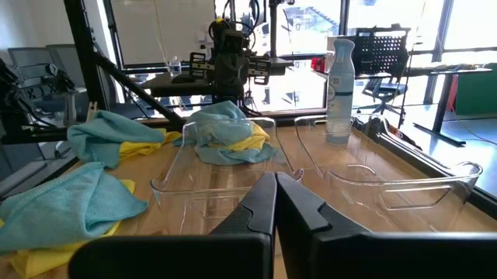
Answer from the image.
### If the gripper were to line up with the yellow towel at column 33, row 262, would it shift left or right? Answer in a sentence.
To bring the tool in line with the yellow towel at column 33, row 262, nudge it left.

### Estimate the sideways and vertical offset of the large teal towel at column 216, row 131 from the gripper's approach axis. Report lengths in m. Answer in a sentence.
The in-plane displacement from the gripper axis to the large teal towel at column 216, row 131 amounts to 0.09 m to the left and 0.12 m down.

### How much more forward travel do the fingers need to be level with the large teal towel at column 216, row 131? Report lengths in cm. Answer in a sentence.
The along-axis distance from the fingertips to the large teal towel at column 216, row 131 works out to 42 cm.

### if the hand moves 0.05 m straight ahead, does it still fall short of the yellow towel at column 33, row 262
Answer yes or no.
yes

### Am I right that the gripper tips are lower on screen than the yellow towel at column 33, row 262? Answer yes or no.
No.

